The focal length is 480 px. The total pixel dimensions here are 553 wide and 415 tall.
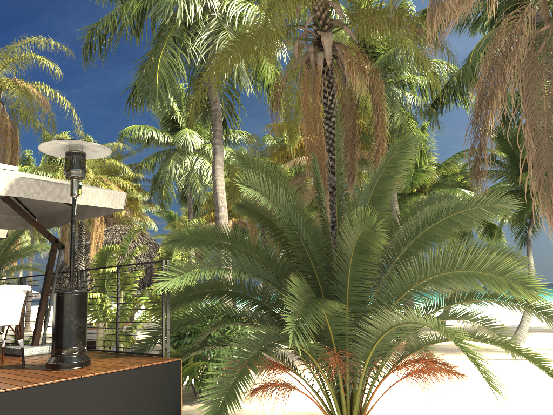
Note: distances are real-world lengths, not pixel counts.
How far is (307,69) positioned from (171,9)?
4.57 metres

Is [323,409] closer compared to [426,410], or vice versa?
[323,409]

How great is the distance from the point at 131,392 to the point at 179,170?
1045 inches

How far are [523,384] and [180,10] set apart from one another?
12.9 m

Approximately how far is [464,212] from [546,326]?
29953mm

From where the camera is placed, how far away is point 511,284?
4614 mm

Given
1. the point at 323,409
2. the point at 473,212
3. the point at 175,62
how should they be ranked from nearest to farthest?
the point at 473,212, the point at 323,409, the point at 175,62

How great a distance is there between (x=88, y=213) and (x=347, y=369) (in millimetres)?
3921

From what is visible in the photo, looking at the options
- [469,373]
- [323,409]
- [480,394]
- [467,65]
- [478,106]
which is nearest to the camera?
[323,409]

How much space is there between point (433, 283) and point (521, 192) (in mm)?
24754

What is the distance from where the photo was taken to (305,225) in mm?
6533

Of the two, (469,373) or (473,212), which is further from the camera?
(469,373)

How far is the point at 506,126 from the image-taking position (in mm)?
19896

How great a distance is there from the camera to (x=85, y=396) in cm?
397

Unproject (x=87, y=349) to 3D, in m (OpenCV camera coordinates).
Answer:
(-2.29, 1.83, 5.82)

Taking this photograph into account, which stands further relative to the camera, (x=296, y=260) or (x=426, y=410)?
(x=426, y=410)

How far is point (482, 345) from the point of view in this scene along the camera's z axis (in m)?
20.4

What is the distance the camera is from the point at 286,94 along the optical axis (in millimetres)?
11903

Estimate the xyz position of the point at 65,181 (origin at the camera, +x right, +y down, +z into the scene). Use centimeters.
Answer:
(-253, -20, 573)

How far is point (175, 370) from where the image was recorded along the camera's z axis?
15.4ft

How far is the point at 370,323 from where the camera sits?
590 centimetres

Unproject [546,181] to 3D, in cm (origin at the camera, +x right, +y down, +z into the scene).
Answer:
(310, -20, 550)

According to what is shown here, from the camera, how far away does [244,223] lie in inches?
1411
